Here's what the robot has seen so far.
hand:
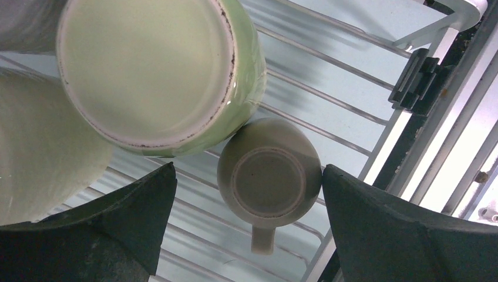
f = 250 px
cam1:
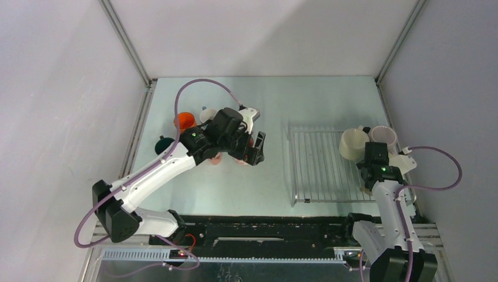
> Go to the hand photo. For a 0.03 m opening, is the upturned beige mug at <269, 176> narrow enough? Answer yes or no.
No.
